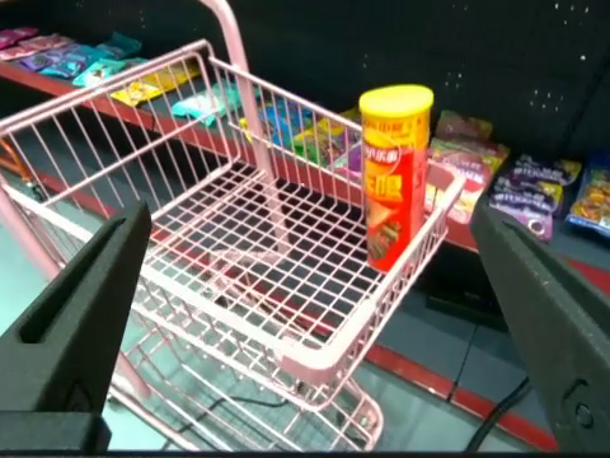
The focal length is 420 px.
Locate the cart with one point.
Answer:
(106, 140)

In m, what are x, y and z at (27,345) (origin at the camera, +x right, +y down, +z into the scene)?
(-0.052, 0.022, 0.074)

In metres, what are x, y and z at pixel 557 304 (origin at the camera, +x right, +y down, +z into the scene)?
(0.054, 0.016, 0.089)

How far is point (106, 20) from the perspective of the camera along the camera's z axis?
4.236 feet

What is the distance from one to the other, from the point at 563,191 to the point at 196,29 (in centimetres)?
98.5

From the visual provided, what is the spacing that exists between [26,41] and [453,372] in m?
1.649

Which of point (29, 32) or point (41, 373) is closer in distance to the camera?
point (41, 373)

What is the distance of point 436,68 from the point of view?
892 millimetres

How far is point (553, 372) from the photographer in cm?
9.1

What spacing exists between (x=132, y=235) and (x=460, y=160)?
30.82 inches

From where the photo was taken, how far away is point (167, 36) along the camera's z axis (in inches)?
47.36

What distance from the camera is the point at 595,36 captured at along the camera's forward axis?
28.99 inches

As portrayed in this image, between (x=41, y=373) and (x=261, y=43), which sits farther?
(x=261, y=43)

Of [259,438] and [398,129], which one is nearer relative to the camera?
[398,129]

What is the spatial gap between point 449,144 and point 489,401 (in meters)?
0.574

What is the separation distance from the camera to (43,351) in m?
0.073

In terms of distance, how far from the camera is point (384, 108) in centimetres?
39.0

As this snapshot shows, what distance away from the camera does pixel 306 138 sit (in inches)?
34.60
